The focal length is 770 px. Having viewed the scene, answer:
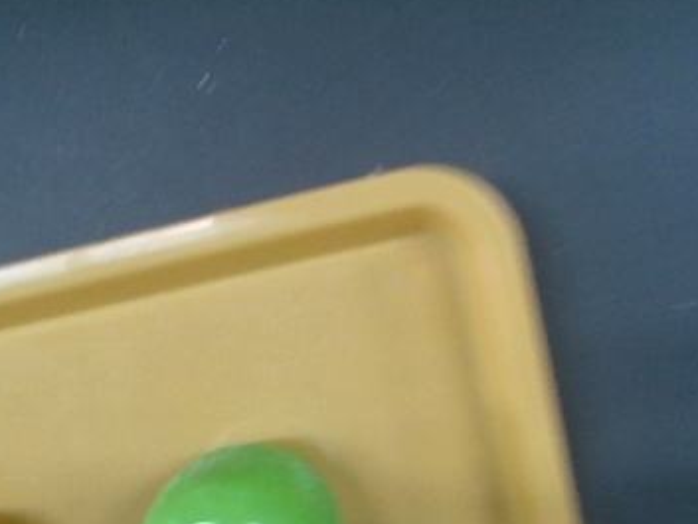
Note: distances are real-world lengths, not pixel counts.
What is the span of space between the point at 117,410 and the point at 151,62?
14.7 centimetres

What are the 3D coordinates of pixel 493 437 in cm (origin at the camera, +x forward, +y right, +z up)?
(31.0, 5.8, -7.2)

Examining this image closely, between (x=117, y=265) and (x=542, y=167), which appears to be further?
(x=542, y=167)

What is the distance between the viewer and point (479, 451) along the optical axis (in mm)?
312

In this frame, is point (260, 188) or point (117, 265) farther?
point (260, 188)

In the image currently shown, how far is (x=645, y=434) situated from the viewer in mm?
310

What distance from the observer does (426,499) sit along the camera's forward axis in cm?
31.4

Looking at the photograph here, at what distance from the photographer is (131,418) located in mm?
321

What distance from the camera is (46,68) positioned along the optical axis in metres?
0.323

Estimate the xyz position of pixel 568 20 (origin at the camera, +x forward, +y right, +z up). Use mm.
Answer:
(312, 84, 93)

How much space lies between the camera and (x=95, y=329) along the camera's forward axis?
0.321m

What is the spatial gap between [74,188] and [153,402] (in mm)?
97

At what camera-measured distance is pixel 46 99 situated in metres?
0.323

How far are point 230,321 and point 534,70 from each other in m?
0.157

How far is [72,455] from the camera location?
1.057 feet

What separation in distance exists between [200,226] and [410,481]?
0.135 meters

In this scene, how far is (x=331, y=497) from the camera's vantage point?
0.984 ft

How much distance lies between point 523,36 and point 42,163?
20.3cm

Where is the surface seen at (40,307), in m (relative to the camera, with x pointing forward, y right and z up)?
(0.308, -0.128, -0.019)

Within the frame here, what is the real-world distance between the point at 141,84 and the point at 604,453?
0.243 meters
